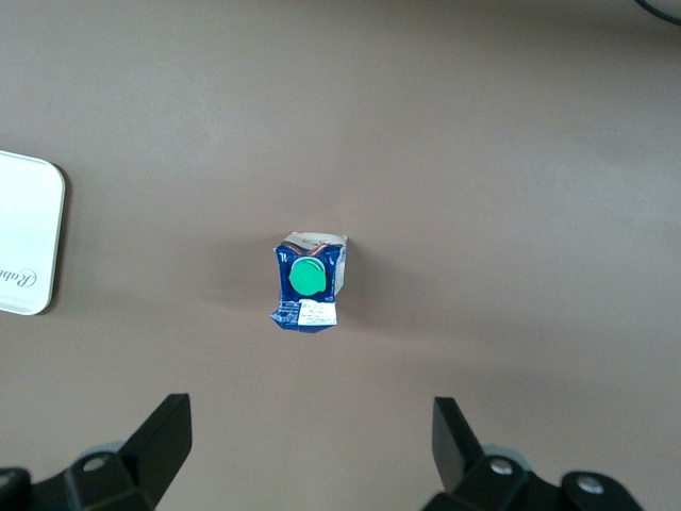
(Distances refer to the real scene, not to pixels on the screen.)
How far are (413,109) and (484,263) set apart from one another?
0.749ft

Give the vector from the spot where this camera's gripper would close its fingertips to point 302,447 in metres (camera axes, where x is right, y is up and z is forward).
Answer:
(-0.049, -0.222, 0.442)

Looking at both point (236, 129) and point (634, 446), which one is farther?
point (634, 446)

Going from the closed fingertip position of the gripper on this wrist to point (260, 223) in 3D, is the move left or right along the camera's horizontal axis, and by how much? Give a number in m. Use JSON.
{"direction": "left", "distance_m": 0.103}

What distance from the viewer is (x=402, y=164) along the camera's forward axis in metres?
0.549

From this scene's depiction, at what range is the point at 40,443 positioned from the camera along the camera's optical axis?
24.23 inches

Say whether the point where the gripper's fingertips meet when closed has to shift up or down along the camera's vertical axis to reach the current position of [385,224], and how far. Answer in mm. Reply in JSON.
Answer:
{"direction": "up", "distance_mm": 105}

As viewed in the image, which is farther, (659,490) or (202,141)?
(659,490)

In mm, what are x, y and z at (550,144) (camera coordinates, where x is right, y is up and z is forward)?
(274, 149, 540)

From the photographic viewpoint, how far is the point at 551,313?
57.0cm

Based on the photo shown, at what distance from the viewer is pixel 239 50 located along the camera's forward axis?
535mm

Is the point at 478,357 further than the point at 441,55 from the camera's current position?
Yes

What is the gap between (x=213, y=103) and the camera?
0.545m

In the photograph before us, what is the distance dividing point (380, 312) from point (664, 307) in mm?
393

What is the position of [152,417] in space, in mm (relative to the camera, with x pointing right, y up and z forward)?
(-61, -51, 130)

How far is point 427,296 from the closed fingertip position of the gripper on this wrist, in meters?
0.427

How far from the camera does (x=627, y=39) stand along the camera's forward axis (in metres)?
0.522

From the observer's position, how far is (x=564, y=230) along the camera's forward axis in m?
0.555

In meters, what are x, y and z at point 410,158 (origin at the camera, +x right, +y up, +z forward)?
(0.089, 0.132, 0.548)

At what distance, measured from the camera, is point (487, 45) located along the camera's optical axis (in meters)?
0.527

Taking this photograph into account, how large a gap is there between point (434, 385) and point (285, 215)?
32.0cm

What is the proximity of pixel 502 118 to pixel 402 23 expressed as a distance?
0.178m

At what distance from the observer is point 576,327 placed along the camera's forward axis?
0.571m

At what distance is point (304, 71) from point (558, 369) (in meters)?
0.538

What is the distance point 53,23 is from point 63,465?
630mm
